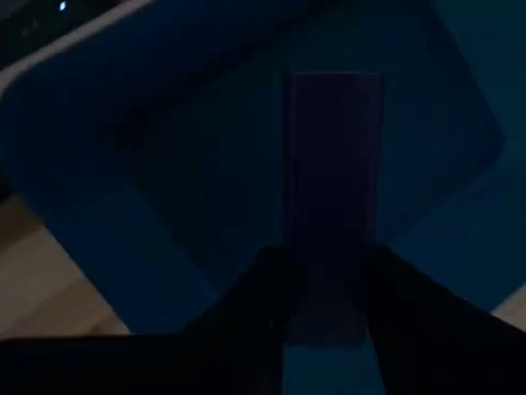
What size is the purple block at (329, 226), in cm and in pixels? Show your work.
True size ≈ 7.2 cm
Edge pixels: (326, 344), (334, 73)
Size in the image = √((334 - 326)² + (344 - 73)²) = 271 px
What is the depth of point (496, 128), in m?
0.179
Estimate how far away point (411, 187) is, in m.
0.174
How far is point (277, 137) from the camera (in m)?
0.159
